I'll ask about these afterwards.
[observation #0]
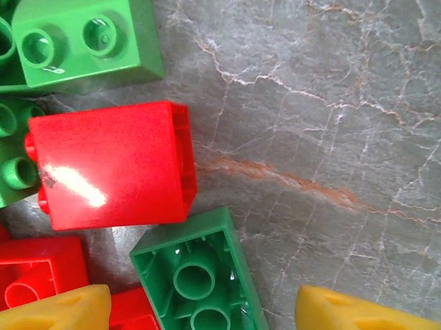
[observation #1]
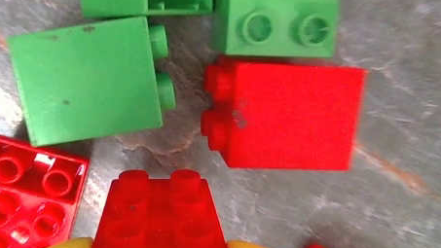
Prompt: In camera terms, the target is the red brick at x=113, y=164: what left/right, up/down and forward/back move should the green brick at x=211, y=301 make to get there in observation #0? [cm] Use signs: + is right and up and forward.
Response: (-2.6, 4.3, -1.9)

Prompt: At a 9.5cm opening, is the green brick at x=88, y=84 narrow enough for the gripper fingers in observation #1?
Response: Yep

